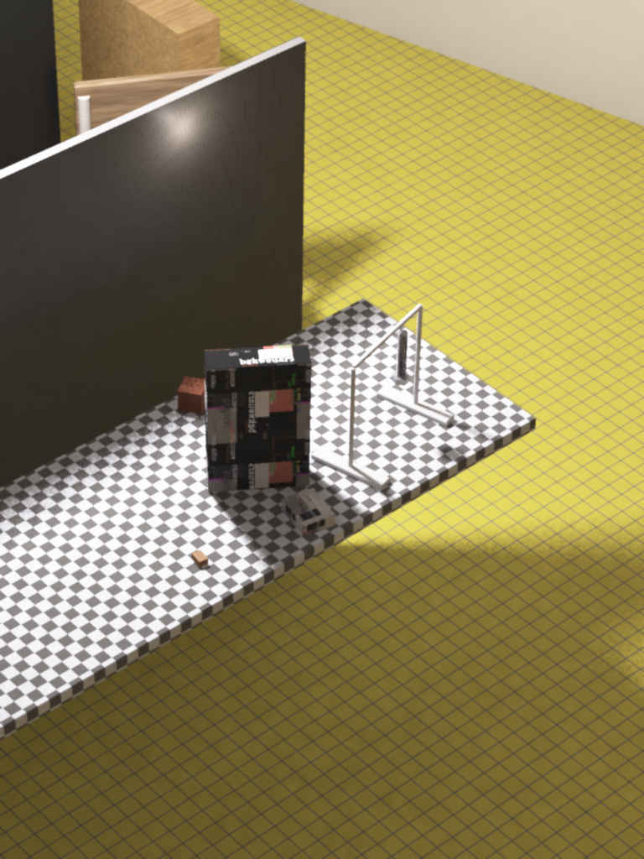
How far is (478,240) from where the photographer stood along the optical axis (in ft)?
23.11

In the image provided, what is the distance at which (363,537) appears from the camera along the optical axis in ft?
20.17

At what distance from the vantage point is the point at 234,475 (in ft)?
16.30

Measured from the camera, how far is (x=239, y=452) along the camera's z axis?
16.184 feet

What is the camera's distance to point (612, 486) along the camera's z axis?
6.30 metres

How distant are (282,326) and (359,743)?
0.90 meters

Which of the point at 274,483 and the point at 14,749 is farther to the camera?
the point at 14,749

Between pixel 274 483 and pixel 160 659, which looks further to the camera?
pixel 160 659

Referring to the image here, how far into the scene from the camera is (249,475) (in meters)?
4.97

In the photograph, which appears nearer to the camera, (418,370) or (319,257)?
(418,370)

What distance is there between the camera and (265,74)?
5213 mm

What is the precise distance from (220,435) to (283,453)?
12.9 cm

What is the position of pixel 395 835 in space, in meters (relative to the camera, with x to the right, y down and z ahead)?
(0.150, 0.830, 5.459)

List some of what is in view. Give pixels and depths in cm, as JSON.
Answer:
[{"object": "bolt", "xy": [401, 370], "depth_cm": 503.0}]

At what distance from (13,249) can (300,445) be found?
64.9 centimetres

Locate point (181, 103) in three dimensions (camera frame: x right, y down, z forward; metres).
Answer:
(-0.268, -0.621, 5.094)

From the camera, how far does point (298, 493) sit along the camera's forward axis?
4.95m

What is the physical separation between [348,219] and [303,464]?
7.313ft
